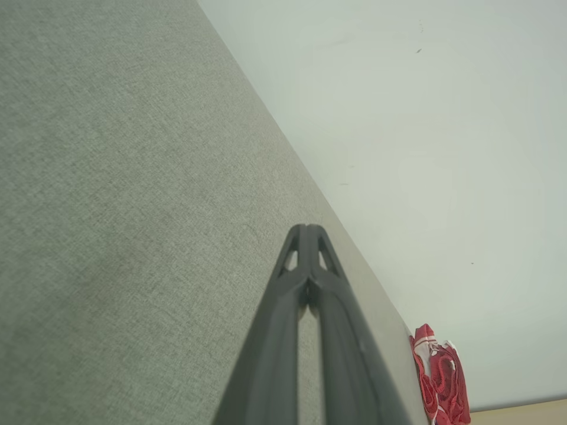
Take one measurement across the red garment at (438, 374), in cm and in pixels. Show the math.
Real size ~ 9.2 cm
Edge pixels: (419, 379), (462, 370)
Size in the image = sqrt((462 - 419)**2 + (379 - 370)**2) = 44 px
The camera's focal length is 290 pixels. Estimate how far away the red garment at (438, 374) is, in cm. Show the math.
Distance from the camera = focal length * real size / size in the image = 290 * 9.2 / 44 = 60.6 cm
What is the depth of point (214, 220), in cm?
22.6
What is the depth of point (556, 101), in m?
0.498
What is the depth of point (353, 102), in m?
0.567
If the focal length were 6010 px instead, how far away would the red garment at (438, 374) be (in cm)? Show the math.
Distance from the camera = focal length * real size / size in the image = 6010 * 9.2 / 44 = 1256.6 cm
